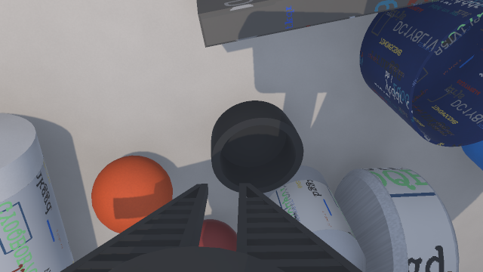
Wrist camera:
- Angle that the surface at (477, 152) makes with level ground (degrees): 88
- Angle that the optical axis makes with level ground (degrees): 57
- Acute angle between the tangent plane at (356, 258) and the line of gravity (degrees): 28
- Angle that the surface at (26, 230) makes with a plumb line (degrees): 35
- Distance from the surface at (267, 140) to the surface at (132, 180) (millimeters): 80
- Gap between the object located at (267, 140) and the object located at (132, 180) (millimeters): 25
